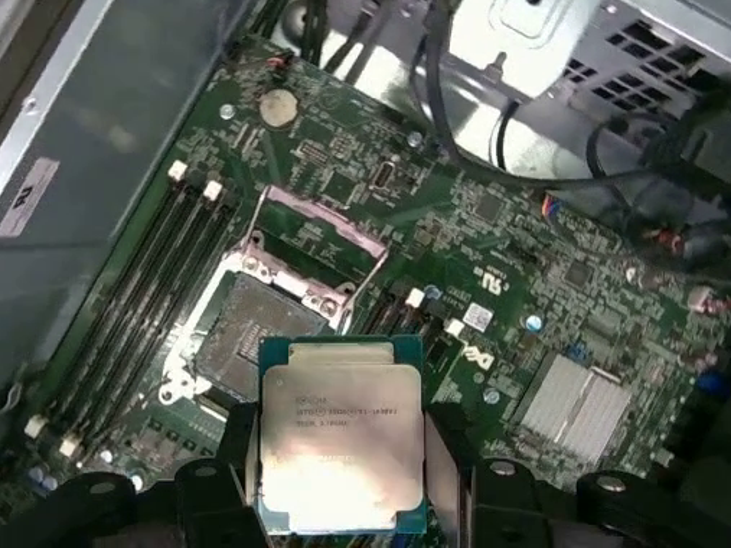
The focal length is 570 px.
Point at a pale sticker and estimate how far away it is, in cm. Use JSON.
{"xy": [26, 198], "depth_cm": 19.4}
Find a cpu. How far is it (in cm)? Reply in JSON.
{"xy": [333, 439], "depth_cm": 15.3}
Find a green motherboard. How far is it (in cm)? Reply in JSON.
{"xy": [426, 204], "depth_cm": 30.3}
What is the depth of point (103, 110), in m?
0.210
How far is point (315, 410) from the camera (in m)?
0.154
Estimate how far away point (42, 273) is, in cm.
23.7
